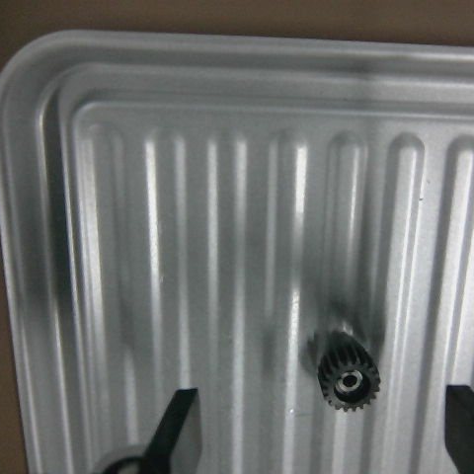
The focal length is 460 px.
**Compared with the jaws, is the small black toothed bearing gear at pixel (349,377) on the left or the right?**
right

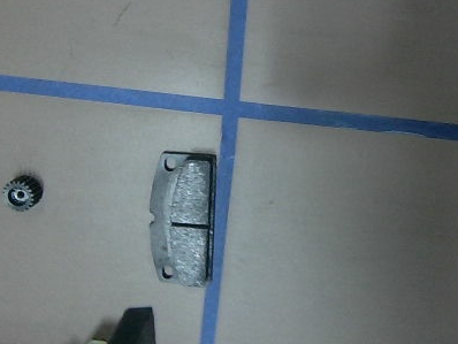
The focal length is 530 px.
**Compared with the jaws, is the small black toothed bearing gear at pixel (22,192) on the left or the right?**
left

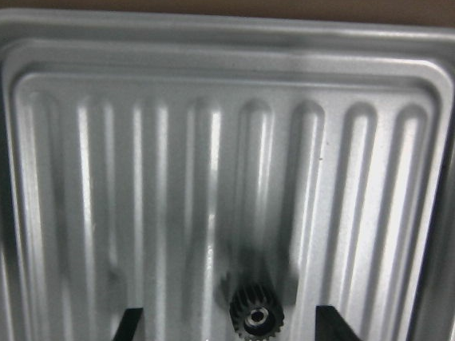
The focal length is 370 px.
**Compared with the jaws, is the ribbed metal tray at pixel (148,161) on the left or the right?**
left

